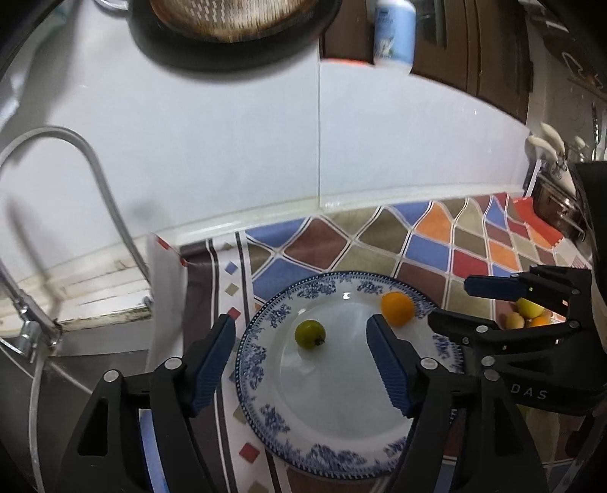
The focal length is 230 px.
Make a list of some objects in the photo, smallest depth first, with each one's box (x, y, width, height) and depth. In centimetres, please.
- blue and white plate: [236, 272, 227, 208]; 16.3 cm
- yellow fruit: [294, 320, 32, 29]; 19.9 cm
- orange fruit: [381, 292, 34, 35]; 21.2 cm

